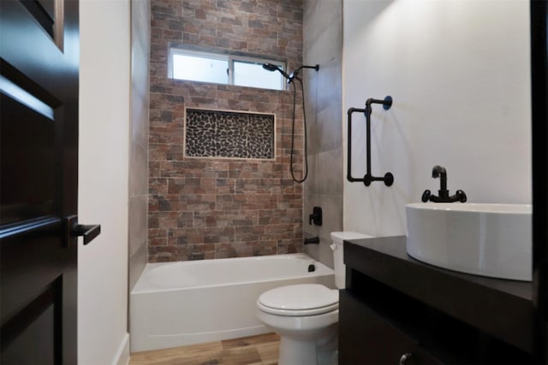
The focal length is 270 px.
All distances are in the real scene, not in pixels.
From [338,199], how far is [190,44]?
6.63ft

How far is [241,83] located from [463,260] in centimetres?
253

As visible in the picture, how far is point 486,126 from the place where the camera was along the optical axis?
109 centimetres

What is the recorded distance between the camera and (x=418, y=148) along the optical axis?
1.41m

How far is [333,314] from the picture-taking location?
1.48 meters

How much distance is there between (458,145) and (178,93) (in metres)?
2.25

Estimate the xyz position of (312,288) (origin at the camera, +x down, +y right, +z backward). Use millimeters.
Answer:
(684, 245, -1719)

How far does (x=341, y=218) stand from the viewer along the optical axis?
2104mm

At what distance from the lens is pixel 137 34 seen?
6.28 feet

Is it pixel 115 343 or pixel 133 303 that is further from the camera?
pixel 133 303

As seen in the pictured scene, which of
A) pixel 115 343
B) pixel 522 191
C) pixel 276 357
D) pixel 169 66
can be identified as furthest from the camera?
pixel 169 66

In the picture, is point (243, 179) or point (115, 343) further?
point (243, 179)

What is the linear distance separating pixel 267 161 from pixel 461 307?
7.25 ft

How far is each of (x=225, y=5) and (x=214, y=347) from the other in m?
3.00

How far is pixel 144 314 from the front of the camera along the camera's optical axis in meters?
1.81

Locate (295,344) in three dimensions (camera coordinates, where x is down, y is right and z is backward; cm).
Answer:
(93, 12, -152)

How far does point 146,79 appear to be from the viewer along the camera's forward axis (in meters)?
2.31

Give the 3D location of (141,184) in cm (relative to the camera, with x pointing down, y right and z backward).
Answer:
(1, -107, -217)

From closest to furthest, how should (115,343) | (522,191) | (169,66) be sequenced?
(522,191), (115,343), (169,66)

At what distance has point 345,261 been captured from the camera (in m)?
1.14

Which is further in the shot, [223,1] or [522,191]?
[223,1]

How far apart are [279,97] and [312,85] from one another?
0.37m

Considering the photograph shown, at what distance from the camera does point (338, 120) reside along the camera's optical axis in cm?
215
